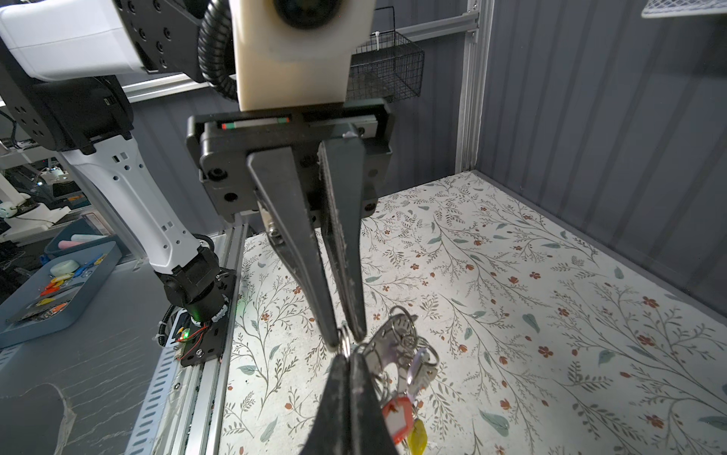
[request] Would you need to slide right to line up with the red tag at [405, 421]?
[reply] yes
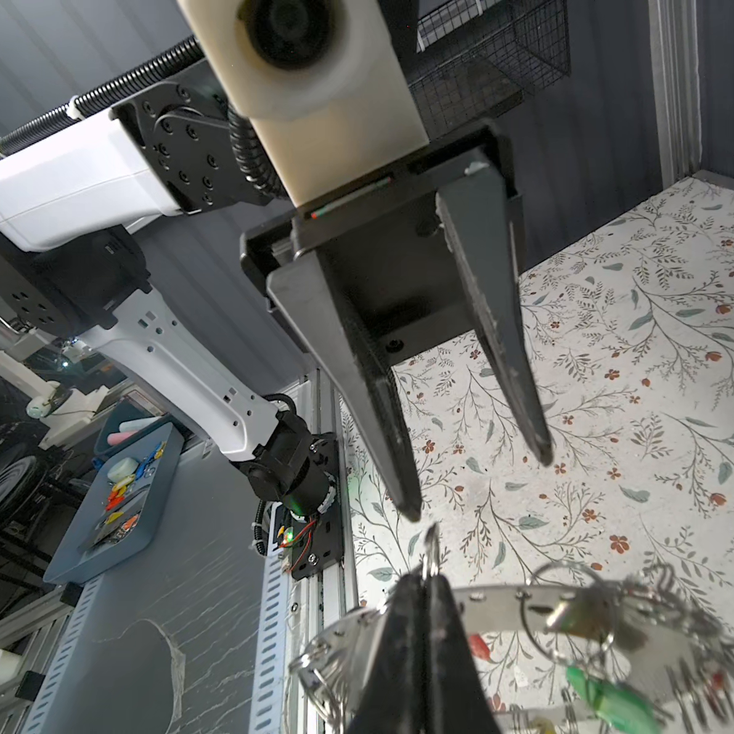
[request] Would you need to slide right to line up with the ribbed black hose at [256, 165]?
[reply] no
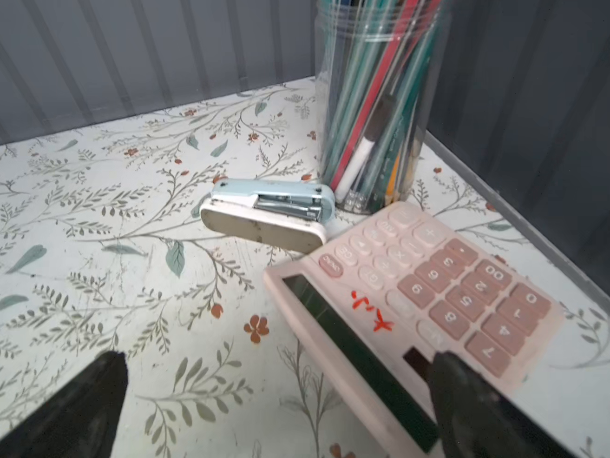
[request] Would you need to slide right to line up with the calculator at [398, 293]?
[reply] yes
